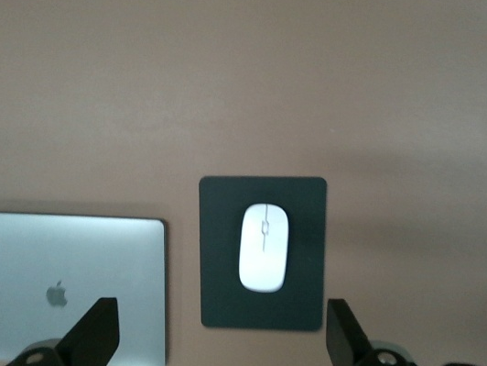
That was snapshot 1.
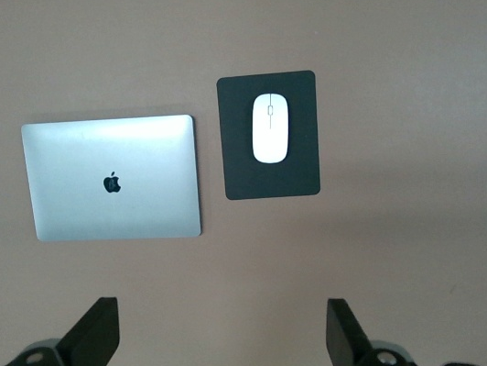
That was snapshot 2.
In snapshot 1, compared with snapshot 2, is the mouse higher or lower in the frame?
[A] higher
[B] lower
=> B
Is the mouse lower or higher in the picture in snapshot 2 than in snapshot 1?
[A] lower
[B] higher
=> B
